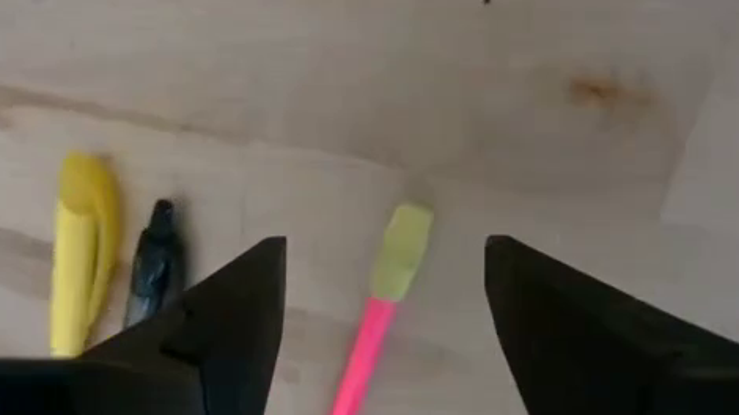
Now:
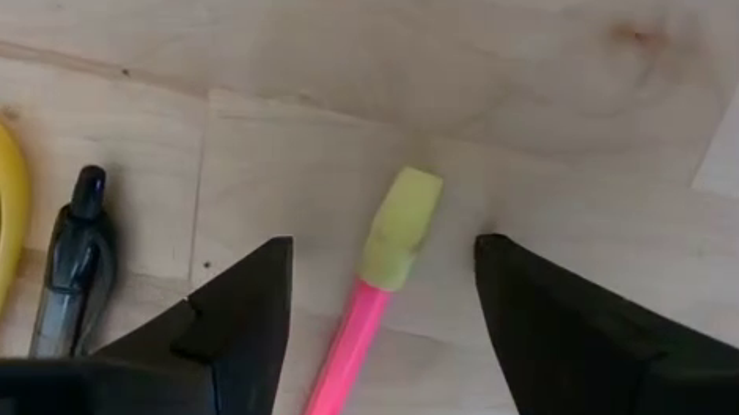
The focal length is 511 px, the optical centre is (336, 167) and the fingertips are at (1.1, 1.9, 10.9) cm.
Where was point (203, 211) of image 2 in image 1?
[247, 233]
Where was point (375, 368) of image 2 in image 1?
[392, 366]
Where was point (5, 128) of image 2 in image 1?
[104, 170]
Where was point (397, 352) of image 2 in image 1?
[407, 357]
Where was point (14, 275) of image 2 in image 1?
[109, 282]
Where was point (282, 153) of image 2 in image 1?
[304, 188]
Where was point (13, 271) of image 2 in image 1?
[108, 279]
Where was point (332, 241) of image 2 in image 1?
[348, 260]
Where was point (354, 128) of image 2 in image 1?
[358, 168]
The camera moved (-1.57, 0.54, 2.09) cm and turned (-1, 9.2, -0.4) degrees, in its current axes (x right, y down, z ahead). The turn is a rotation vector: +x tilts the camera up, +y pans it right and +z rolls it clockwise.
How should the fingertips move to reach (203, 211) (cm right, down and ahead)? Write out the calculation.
Match in image 1: (247, 233)
Lens distortion: small
Without the rotation = (247, 233) rotated by (1, -9.2, 0.4) degrees = (159, 226)
Disparity in x = 159 - 203 = -44 px
Pixels from centre = 159 - 336 = -177 px
Depth = (focal length × move right - pixels from centre × move ahead) / disparity = (511 × (-1.57) - (-177) × 2.09) / (-44) = (-802.27 - (-369.93)) / (-44) = -432.34 / (-44) = 9.8 cm
Right of the camera = (x - centre x) × depth / focal length = (203 - 336) × 9.8 / 511 = -2.6 cm
Down from the camera = (y - centre y) × depth / focal length = (211 - 167) × 9.8 / 511 = 0.8 cm
From the fingertips = (right, down, depth) - fingertips = (-2.6, 0.8, 9.8) - (1.1, 1.9, 10.9) = (-3.7, -1.1, -1.1) cm
Between the fingers? maybe
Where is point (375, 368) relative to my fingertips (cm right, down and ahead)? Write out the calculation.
Match in image 1: (392, 366)
Lens distortion: small
Without the rotation = (392, 366) rotated by (1, -9.2, 0.4) degrees = (308, 355)
Disparity in x = 308 - 375 = -67 px
Pixels from centre = 308 - 336 = -28 px
Depth = (focal length × move right - pixels from centre × move ahead) / disparity = (511 × (-1.57) - (-28) × 2.09) / (-67) = (-802.27 - (-58.52)) / (-67) = -743.75 / (-67) = 11.1 cm
Right of the camera = (x - centre x) × depth / focal length = (375 - 336) × 11.1 / 511 = 0.8 cm
Down from the camera = (y - centre y) × depth / focal length = (368 - 167) × 11.1 / 511 = 4.4 cm
From the fingertips = (right, down, depth) - fingertips = (0.8, 4.4, 11.1) - (1.1, 1.9, 10.9) = (-0.3, 2.5, 0.2) cm
Between the fingers? no
